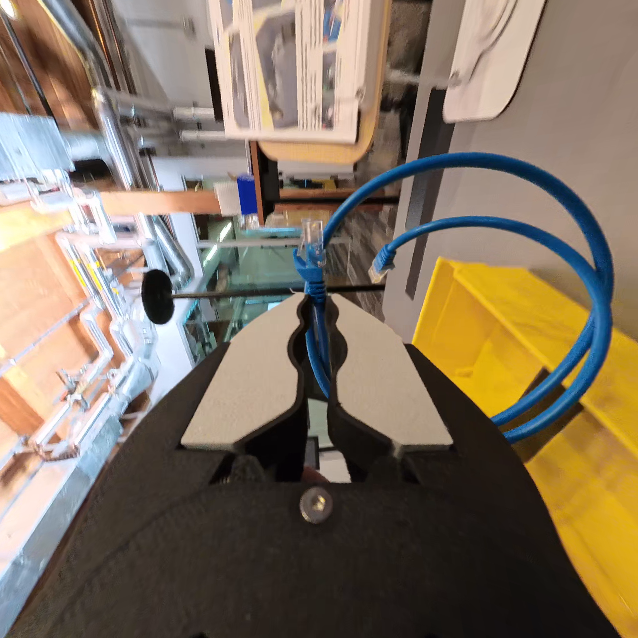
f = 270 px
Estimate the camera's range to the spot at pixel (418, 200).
Its depth is about 56.2 cm.
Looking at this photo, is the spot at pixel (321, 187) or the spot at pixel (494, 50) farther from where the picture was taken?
The farther one is the spot at pixel (321, 187).
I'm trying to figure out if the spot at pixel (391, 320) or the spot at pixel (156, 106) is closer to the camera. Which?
Should be the spot at pixel (391, 320).
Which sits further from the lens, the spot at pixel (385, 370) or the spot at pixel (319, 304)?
The spot at pixel (319, 304) sits farther back.
